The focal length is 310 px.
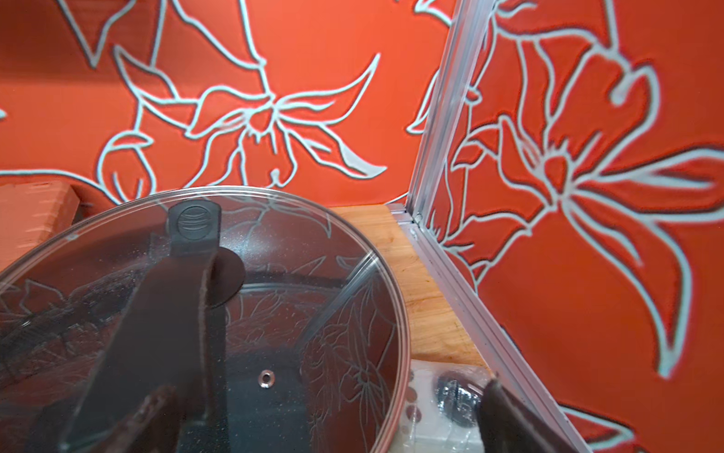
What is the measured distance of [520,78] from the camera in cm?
37.3

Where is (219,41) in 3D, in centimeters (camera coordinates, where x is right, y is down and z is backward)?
(-17.7, -21.3, -36.4)

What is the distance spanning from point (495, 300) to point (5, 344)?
0.493 m

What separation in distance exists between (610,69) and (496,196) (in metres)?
0.168

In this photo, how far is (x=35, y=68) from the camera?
31.6 cm

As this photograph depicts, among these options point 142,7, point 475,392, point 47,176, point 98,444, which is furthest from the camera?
point 47,176

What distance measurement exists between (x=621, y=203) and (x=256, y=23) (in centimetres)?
41.9

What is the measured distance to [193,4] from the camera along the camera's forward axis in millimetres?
336

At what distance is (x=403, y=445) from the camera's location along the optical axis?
0.230 meters

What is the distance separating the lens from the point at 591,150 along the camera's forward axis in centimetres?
30.6

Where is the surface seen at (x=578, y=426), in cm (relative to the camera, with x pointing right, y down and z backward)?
(22.0, 19.2, -34.4)

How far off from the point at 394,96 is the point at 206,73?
268 mm

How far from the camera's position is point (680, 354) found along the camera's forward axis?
26.2 centimetres

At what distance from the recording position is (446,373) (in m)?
0.263

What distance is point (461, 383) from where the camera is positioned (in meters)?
0.252

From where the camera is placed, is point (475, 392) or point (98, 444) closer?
point (98, 444)

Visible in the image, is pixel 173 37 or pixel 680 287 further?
pixel 173 37

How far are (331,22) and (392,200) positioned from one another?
0.940 ft

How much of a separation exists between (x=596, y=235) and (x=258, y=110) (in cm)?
41.2

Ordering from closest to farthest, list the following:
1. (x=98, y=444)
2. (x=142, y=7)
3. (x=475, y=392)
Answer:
(x=98, y=444)
(x=475, y=392)
(x=142, y=7)

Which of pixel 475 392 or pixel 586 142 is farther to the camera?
pixel 586 142

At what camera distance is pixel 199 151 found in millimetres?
422

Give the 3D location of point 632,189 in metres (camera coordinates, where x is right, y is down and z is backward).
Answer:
(0.222, -0.029, -0.279)
